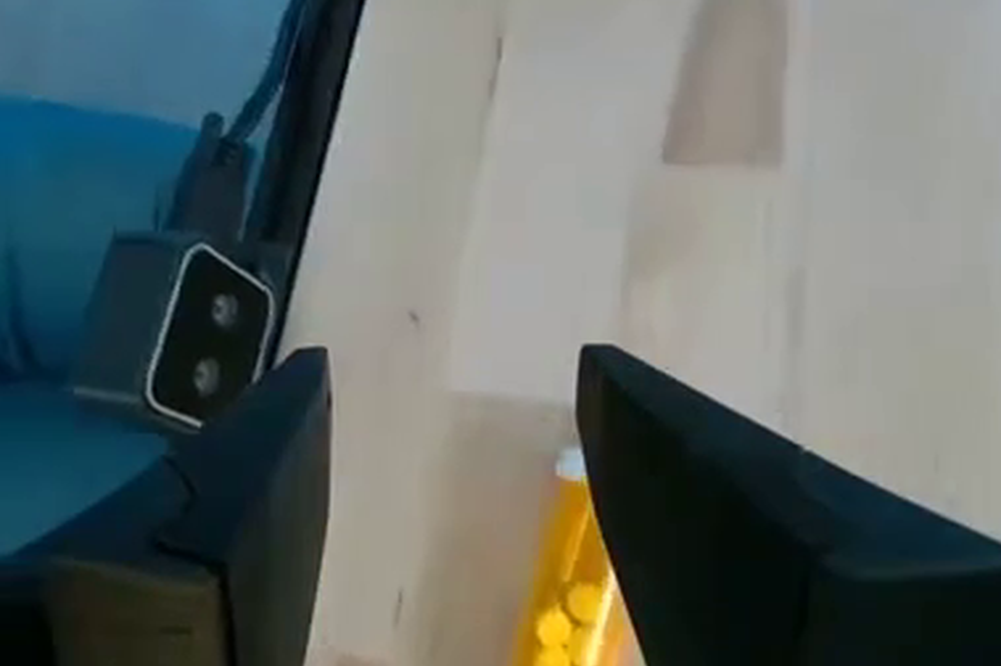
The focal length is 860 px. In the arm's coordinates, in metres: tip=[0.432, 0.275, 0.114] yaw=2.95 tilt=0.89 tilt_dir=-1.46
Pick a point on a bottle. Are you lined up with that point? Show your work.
Bottle: pixel (561, 577)
Spot straight below the gripper: (599, 520)
Error right in the picture ≈ -0.010 m
Error up in the picture ≈ -0.013 m
Picture right, in the arm's axes = (cos(yaw), sin(yaw)) = (cos(2.95), sin(2.95)) = (-0.982, 0.190)
Picture up, in the arm's axes = (-sin(yaw), cos(yaw)) = (-0.190, -0.982)
Move = error right × picture right + error up × picture up = -0.010 × (-0.982, 0.190) + (-0.013) × (-0.190, -0.982) = (0.012, 0.011) m
New position = tip + move = (0.432, 0.275) + (0.012, 0.011) = (0.444, 0.286) m
Length of the move = √(0.012² + 0.011²) = 0.016 m
Lined up (within 0.02 m)? 0.016 < 0.02, so yes
